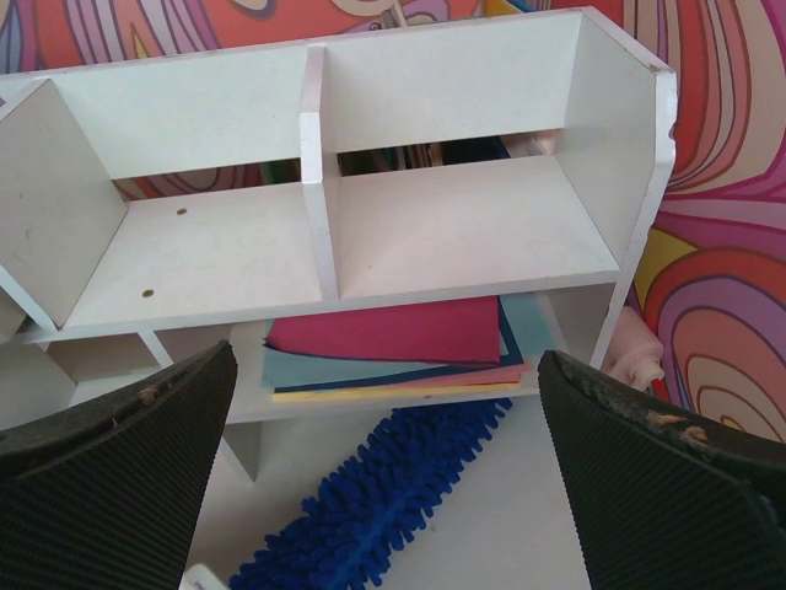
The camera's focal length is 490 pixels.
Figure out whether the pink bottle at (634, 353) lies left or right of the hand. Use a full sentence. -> Relative to the gripper, the pink bottle at (634, 353) is on the right.
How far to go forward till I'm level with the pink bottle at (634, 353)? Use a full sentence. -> Ignoring sideways offset, the pink bottle at (634, 353) is ahead of the fingertips along the gripper's pointing direction by 7.7 inches.
